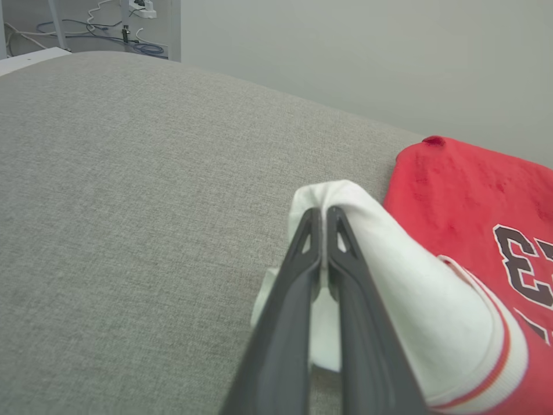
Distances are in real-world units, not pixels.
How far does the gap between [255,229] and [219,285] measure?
0.147 feet

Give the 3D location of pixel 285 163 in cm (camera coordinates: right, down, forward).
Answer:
(0.9, -4.0, 25.3)

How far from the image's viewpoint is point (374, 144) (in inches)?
12.36

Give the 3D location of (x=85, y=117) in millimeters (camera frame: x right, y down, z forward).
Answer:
(-163, -78, 256)

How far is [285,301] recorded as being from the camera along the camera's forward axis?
67 mm

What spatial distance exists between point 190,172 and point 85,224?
0.074 m

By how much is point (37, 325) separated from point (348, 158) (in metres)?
0.250

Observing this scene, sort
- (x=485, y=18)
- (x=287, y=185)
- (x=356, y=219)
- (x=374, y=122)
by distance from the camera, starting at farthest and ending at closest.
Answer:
(x=485, y=18) → (x=374, y=122) → (x=287, y=185) → (x=356, y=219)

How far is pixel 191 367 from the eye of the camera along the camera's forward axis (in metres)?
0.141

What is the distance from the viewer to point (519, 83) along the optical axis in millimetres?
489

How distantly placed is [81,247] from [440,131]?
2.183 feet

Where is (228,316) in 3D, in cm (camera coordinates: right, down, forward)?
(-2.5, 5.8, 15.7)

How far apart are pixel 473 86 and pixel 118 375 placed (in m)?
0.684

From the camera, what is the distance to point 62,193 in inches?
7.62

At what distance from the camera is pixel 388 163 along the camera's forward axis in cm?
28.7

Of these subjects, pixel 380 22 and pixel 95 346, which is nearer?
pixel 95 346

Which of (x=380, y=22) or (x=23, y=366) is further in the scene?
(x=380, y=22)

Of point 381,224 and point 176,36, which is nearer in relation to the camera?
point 381,224

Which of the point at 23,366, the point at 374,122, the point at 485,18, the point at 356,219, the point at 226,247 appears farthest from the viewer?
the point at 485,18

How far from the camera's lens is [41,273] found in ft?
0.518

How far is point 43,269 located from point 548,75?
77.4 centimetres

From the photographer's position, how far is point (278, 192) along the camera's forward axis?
0.224m

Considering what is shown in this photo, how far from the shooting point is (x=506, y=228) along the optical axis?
23.9cm
